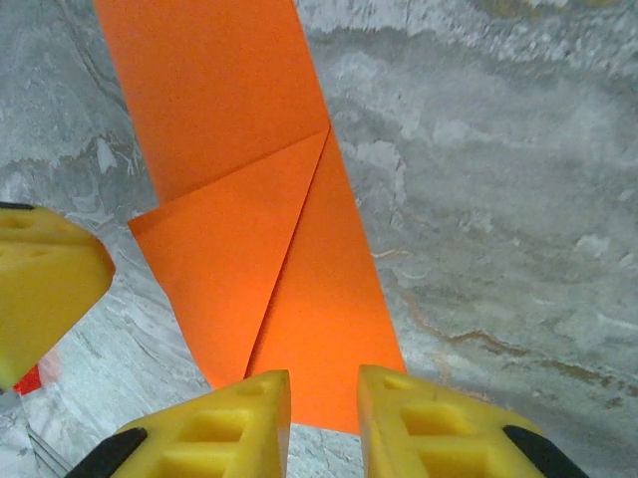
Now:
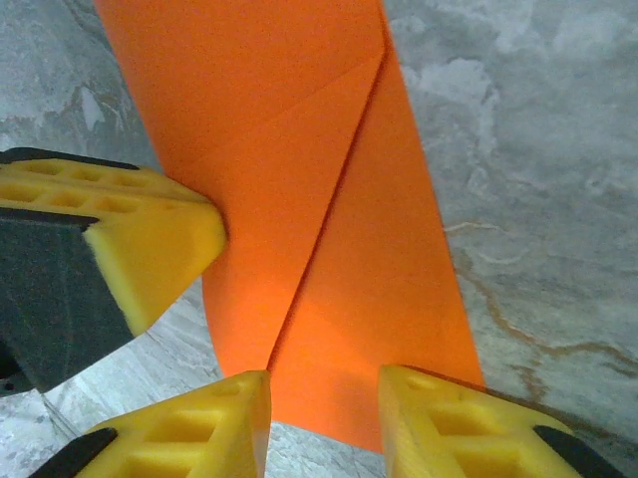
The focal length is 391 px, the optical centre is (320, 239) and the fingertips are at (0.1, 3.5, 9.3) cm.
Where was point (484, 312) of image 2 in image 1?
[408, 314]
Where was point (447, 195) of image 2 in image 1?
[378, 231]
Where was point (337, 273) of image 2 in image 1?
[299, 290]
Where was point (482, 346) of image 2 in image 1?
[408, 340]
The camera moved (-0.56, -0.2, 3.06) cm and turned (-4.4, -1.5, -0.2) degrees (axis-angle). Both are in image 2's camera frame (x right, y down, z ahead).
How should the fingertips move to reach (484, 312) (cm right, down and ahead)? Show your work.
In image 1: (408, 314)
Lens distortion: small
Corrected for the turn = (408, 314) rotated by (4.4, 1.5, 0.2) degrees = (418, 284)
Parallax in x = 418 - 484 = -66 px
Pixels from centre = 418 - 320 = 98 px
Depth = (focal length * move right - pixels from centre * move ahead) / parallax = (391 * (-0.56) - 98 * 3.06) / (-66) = (-218.96 - 299.88) / (-66) = -518.84 / (-66) = 7.9 cm
Right of the camera = (x - centre x) * depth / focal length = (484 - 320) * 7.9 / 391 = 3.3 cm
Down from the camera = (y - centre y) * depth / focal length = (312 - 239) * 7.9 / 391 = 1.5 cm
From the fingertips = (right, down, depth) - fingertips = (3.3, 1.5, 7.9) - (0.1, 3.5, 9.3) = (3.2, -2.0, -1.4) cm
Between the fingers? no
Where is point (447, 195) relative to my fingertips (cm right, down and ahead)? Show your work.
In image 1: (378, 231)
Lens distortion: small
Corrected for the turn = (378, 231) rotated by (4.4, 1.5, 0.2) degrees = (389, 201)
Parallax in x = 389 - 447 = -58 px
Pixels from centre = 389 - 320 = 69 px
Depth = (focal length * move right - pixels from centre * move ahead) / parallax = (391 * (-0.56) - 69 * 3.06) / (-58) = (-218.96 - 211.14) / (-58) = -430.1 / (-58) = 7.4 cm
Right of the camera = (x - centre x) * depth / focal length = (447 - 320) * 7.4 / 391 = 2.4 cm
Down from the camera = (y - centre y) * depth / focal length = (195 - 239) * 7.4 / 391 = -0.8 cm
From the fingertips = (right, down, depth) - fingertips = (2.4, -0.8, 7.4) - (0.1, 3.5, 9.3) = (2.3, -4.3, -1.9) cm
Between the fingers? no
